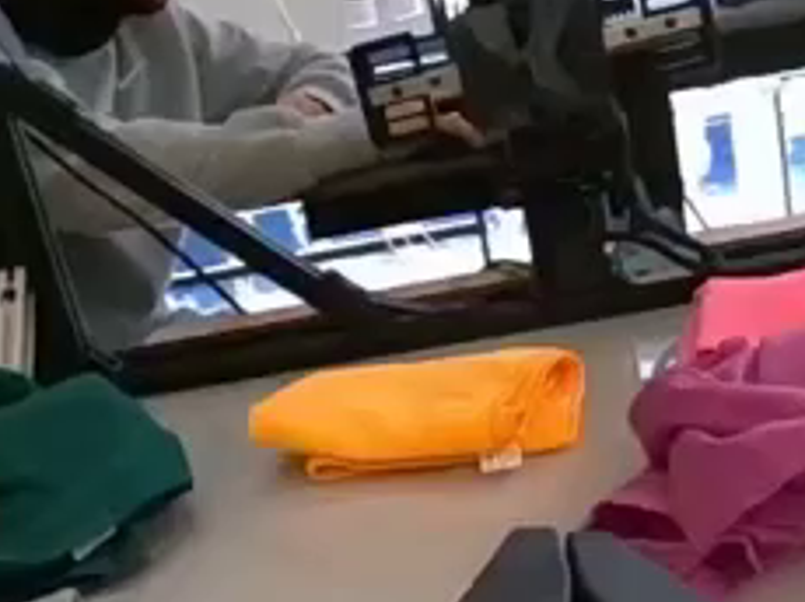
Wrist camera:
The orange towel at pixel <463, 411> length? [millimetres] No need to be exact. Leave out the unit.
170
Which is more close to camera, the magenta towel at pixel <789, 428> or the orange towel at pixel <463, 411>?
magenta towel
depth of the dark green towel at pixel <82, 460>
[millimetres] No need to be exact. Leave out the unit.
542
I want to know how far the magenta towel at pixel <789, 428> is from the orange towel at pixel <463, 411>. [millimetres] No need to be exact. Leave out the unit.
184
